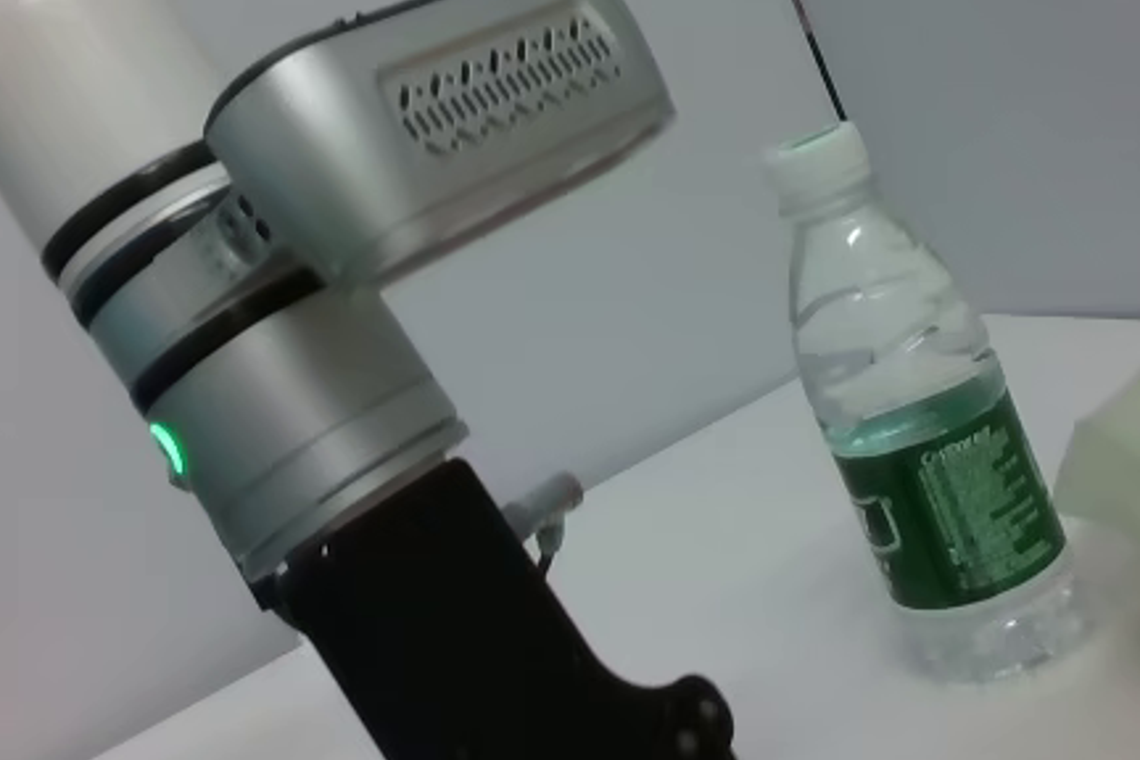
Planning a pinch grasp: is the bottle narrower than the 27 millimetres finger gap? Return a boolean.
False
Please estimate the real-world length of the bottle, taking its longest visible dimension. Give it in millimeters. Leave out the unit.
181
